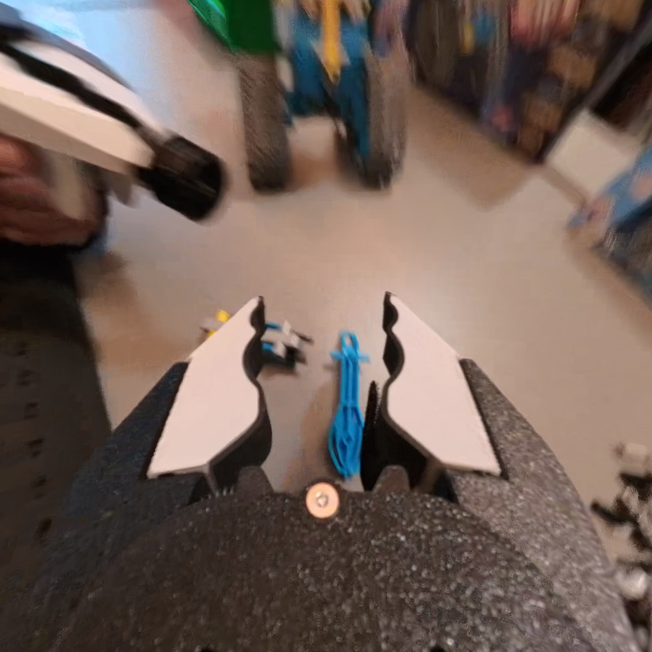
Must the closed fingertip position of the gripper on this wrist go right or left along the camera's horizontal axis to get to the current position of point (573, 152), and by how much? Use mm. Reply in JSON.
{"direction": "right", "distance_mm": 334}

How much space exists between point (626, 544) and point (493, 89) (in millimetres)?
462

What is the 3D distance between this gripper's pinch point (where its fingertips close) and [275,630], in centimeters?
12.8

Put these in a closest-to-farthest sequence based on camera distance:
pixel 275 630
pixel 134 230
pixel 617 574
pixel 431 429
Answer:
pixel 275 630 → pixel 431 429 → pixel 617 574 → pixel 134 230

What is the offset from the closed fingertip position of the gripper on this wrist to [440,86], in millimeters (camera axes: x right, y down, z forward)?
(162, -323, 234)

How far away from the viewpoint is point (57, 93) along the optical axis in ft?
0.361

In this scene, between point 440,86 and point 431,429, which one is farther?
point 440,86

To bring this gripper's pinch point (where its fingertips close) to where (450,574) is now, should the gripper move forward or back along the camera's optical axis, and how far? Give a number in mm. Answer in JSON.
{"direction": "back", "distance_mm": 110}

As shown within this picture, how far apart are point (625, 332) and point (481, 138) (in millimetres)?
288

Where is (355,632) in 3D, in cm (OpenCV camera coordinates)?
(0.4, 4.2, 3.8)

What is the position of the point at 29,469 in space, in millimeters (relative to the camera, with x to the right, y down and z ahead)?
(-152, 73, 140)

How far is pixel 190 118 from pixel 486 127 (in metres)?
0.380

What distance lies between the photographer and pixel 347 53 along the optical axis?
0.216 meters

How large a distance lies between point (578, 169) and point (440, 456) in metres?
0.474

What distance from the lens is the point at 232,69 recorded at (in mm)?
383

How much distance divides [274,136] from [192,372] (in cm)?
24.3

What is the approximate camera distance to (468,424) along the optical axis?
0.070 metres

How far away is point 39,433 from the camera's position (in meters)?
0.148

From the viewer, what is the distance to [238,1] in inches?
13.29

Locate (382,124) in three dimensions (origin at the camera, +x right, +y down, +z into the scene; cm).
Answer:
(5.3, -18.9, 25.5)

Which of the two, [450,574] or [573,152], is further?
[573,152]

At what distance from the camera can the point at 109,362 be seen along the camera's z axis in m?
0.189

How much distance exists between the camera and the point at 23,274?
0.191 metres

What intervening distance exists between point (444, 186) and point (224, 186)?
0.279 metres

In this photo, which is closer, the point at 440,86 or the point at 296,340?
the point at 296,340

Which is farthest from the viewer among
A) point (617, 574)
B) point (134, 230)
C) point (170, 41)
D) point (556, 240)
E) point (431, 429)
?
point (170, 41)

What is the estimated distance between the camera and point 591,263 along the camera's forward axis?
0.278 m
